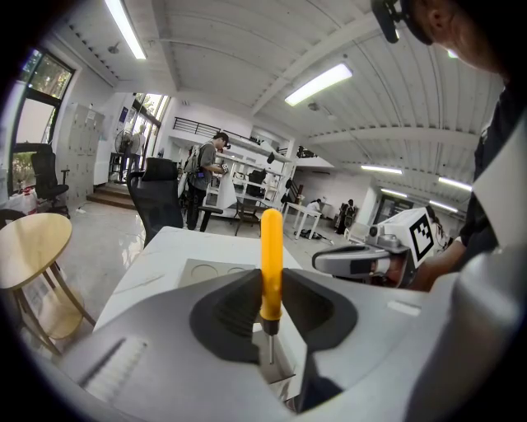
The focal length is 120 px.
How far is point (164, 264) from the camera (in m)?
0.34
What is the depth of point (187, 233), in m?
0.56
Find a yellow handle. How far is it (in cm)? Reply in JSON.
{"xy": [272, 218], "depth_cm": 11.0}
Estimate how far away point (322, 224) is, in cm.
511.0
